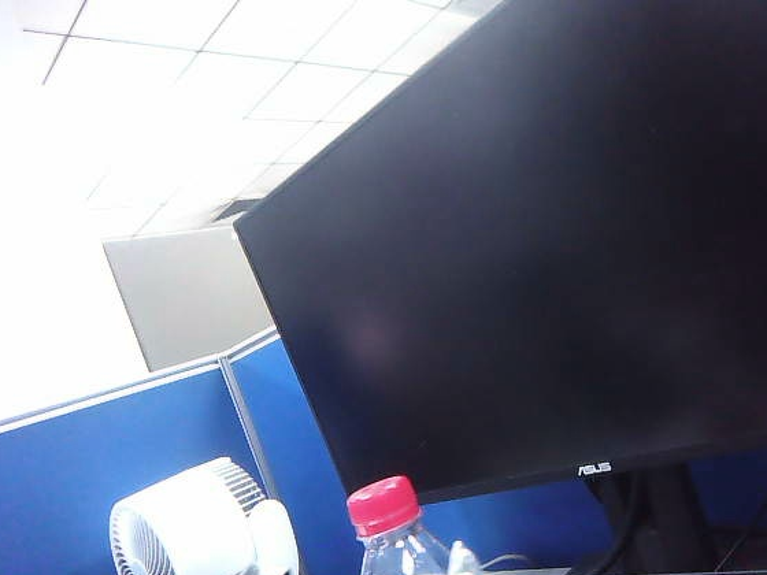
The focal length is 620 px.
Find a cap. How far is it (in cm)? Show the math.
Location: (381, 504)
Endpoints: (351, 519), (417, 495)
Size in the image = √((417 − 351)² + (519 − 495)²) = 70 px
Actual size ≈ 3.0 cm
Distance = focal length × actual size ÷ size in the image = 620 × 3.0 ÷ 70 = 26.6 cm
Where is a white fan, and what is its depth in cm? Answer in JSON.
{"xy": [188, 548], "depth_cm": 72.2}
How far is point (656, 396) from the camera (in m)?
0.453
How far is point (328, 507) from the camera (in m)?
0.939
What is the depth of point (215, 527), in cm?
75.1
